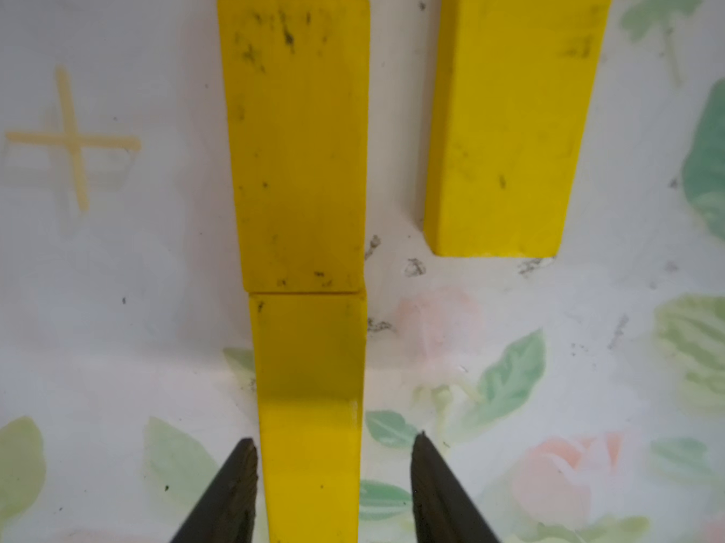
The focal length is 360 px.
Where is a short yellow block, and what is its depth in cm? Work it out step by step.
Location: (296, 40)
Edges: (229, 143), (366, 143)
Apparent size = 366 − 229 = 137 px
True size ≈ 2.9 cm
Depth = focal length × true size ÷ apparent size = 360 × 2.9 ÷ 137 = 7.6 cm
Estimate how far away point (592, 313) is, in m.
0.107
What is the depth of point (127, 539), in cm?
14.2
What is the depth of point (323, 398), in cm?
9.9
